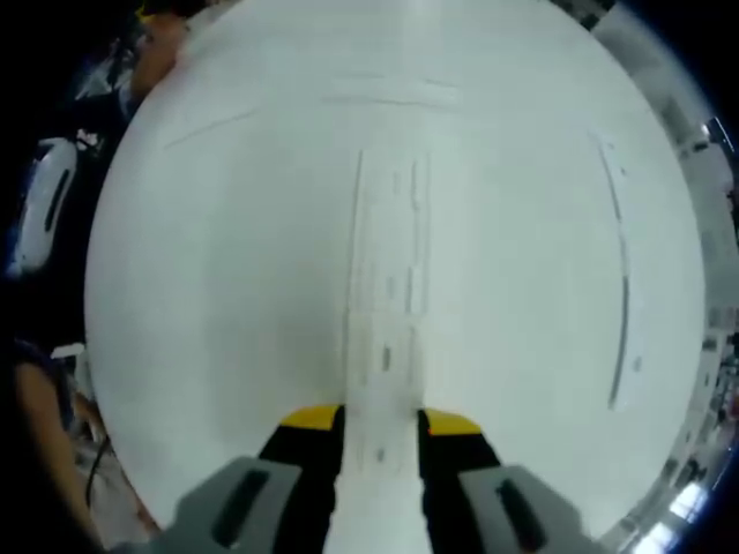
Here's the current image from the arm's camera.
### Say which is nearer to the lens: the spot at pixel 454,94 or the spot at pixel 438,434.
the spot at pixel 438,434

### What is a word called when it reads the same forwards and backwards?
It is called a palindrome.

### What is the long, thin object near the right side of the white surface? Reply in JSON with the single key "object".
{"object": "a narrow white strip with a dark edge"}

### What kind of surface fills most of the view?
It is a plain, smooth white tabletop.

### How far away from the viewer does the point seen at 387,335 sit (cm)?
approximately 11.8 cm

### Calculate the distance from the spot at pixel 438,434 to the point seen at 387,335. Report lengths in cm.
approximately 5.4 cm

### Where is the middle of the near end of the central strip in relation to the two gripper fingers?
It is between the two gripper fingers.

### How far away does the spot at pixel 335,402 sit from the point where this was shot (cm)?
approximately 11.7 cm

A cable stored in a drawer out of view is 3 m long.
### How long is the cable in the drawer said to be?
3 m

